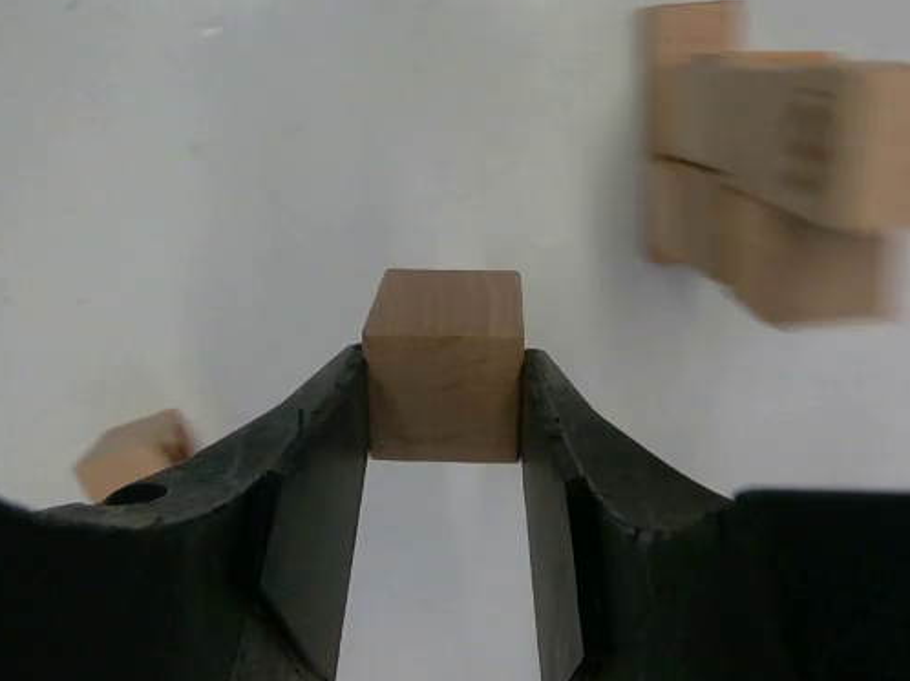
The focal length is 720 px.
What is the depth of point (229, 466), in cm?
8.5
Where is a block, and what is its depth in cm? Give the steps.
Location: (443, 331)
Opposite edges: (441, 460), (445, 270)
Size in pixels = √((445 − 441)² + (460 − 270)²) = 190 px
Physical size ≈ 3.8 cm
Distance from the camera = focal length × physical size ÷ size in pixels = 720 × 3.8 ÷ 190 = 14.4 cm
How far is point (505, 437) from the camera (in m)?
0.141
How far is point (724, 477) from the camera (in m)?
0.298
